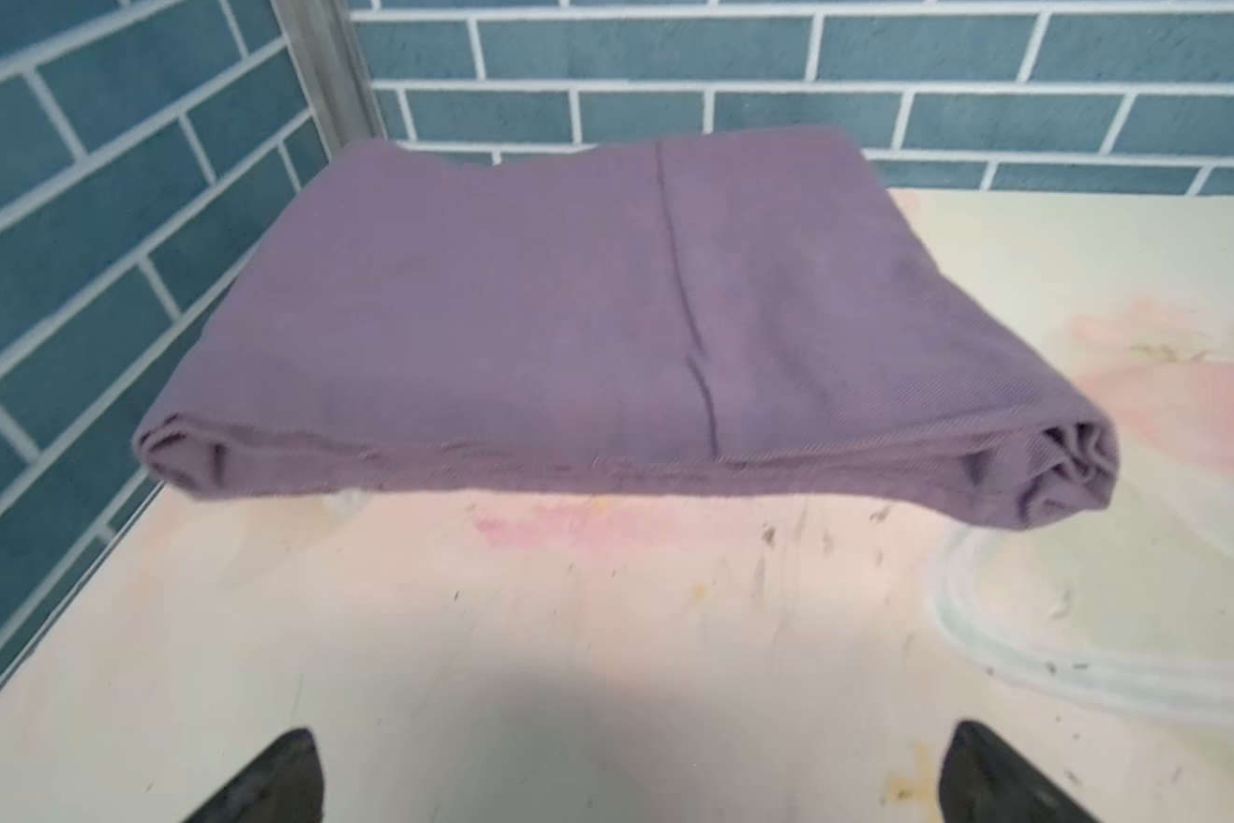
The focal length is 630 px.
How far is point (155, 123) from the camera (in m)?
0.311
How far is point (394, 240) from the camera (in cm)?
31.1
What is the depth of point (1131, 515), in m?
0.224
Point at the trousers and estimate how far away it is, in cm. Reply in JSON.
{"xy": [579, 329], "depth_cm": 26.6}
